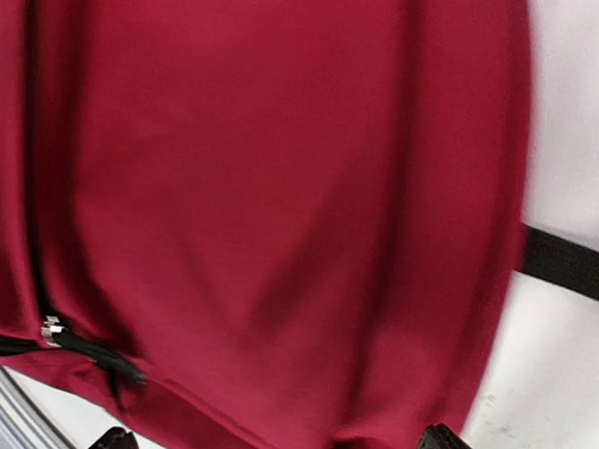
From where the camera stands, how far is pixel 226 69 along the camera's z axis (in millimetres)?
186

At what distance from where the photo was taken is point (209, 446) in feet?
0.677

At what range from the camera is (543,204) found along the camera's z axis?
0.197 meters

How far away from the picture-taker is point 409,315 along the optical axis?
18.2 cm

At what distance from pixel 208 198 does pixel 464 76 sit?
134 mm

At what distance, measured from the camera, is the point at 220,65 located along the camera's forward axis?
0.611 ft

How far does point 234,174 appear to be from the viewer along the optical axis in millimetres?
188

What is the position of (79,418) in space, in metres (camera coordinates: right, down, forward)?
(-0.212, 0.187, 0.325)

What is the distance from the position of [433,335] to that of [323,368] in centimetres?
5.3

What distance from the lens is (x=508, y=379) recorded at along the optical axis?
20.9 cm

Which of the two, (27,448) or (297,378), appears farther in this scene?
(27,448)

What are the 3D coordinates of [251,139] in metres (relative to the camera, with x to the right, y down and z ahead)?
(-0.022, -0.039, 0.186)

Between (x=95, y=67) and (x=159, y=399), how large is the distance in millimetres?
196

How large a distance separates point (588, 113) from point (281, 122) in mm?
170

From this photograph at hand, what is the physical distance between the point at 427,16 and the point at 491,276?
126 mm

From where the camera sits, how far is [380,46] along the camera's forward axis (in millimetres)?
173

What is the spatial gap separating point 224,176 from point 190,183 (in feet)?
0.058

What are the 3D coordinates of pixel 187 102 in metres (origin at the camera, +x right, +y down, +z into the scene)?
(-0.055, -0.061, 0.192)

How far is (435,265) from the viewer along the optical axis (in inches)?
7.08

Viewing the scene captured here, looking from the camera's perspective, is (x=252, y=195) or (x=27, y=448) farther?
(x=27, y=448)

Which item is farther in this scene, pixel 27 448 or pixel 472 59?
pixel 27 448
